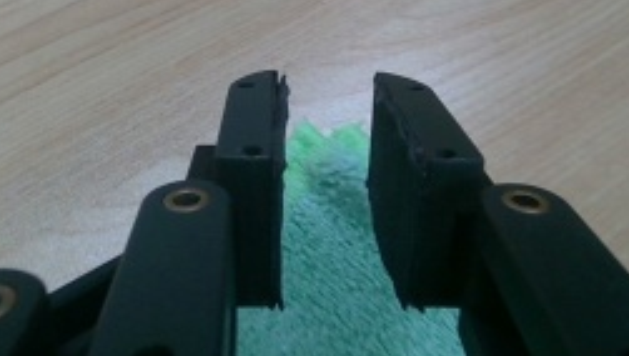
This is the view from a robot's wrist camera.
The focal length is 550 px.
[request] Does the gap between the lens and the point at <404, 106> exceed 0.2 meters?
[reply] No.
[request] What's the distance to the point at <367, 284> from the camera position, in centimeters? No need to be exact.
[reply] 14 centimeters.
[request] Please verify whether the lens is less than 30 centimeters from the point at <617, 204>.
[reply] Yes.
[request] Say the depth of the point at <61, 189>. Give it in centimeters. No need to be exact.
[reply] 13 centimeters.
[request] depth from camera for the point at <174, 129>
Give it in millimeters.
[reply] 145 millimeters.
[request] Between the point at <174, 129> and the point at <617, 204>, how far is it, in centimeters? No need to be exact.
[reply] 13 centimeters.
